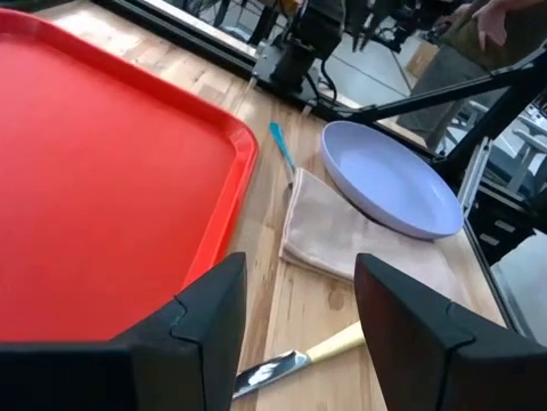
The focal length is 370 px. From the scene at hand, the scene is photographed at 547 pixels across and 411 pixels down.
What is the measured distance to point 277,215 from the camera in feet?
1.385

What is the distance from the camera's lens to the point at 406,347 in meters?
0.075

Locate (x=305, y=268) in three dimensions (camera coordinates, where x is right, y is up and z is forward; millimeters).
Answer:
(33, -65, 378)

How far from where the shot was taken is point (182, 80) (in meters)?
0.558

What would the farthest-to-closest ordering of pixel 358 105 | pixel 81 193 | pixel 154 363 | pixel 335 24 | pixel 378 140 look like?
1. pixel 358 105
2. pixel 378 140
3. pixel 335 24
4. pixel 81 193
5. pixel 154 363

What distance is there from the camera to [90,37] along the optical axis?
1.740 feet

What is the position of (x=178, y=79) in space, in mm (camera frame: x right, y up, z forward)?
(-142, 189, 553)

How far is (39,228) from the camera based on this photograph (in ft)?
0.910

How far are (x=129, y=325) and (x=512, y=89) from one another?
2.238ft

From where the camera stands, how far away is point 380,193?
1.848 feet

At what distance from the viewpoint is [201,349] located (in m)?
0.061

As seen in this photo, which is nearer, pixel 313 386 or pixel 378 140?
pixel 313 386

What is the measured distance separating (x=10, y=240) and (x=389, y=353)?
0.915 feet

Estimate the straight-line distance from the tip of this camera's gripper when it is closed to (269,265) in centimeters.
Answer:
25.3

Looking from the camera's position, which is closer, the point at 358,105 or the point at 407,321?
the point at 407,321

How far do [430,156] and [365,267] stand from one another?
2.400 ft

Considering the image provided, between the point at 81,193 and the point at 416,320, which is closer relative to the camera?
the point at 416,320

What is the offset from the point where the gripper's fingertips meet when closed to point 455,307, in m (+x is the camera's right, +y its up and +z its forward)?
(0.026, 0.000, -0.038)

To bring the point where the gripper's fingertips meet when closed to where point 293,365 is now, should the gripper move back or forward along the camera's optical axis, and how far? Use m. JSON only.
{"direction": "forward", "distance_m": 0.176}

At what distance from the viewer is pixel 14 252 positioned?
256mm

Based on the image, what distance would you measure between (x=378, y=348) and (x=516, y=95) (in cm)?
69.6

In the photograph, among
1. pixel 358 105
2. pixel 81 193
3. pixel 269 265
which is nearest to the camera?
pixel 81 193

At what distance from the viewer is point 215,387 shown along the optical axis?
73 millimetres

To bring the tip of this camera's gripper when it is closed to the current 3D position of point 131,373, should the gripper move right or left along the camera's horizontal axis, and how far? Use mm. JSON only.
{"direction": "left", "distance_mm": 25}

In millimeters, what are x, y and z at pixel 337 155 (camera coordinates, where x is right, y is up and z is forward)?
(102, 78, 584)

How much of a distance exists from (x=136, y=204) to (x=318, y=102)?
44.6 centimetres

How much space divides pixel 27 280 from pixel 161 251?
9.7 centimetres
